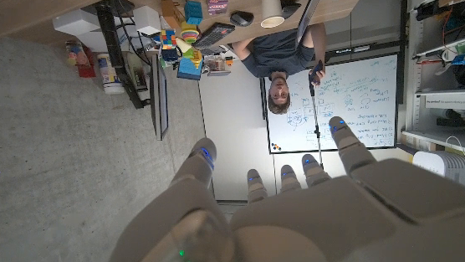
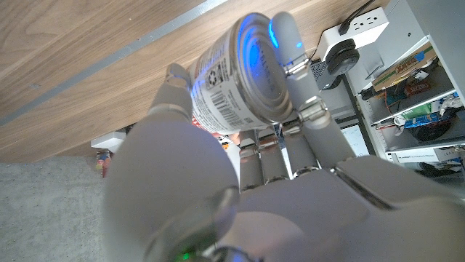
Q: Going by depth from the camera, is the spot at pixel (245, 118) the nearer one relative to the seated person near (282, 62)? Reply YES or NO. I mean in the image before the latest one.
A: NO.
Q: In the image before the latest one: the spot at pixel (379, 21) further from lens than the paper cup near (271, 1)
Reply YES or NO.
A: YES.
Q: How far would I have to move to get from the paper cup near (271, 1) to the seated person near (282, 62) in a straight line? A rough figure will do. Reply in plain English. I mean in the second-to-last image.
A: Estimated: 0.9 m.
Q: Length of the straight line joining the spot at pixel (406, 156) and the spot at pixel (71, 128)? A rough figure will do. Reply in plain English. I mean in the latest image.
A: Somewhere around 2.5 m.
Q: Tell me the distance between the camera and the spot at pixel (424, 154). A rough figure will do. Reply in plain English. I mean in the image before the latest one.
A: It's 1.3 m away.
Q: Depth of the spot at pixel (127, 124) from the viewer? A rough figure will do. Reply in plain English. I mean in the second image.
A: The spot at pixel (127, 124) sits about 0.6 m away.
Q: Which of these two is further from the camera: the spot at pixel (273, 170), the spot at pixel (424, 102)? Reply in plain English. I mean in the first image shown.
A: The spot at pixel (273, 170) lies farther out.
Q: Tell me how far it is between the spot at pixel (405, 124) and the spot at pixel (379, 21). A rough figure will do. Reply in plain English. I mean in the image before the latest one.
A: Straight line: 0.9 m.
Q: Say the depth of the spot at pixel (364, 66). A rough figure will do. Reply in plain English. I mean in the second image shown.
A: It's about 1.6 m away.
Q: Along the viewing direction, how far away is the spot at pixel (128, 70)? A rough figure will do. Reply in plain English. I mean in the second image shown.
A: 0.4 m.
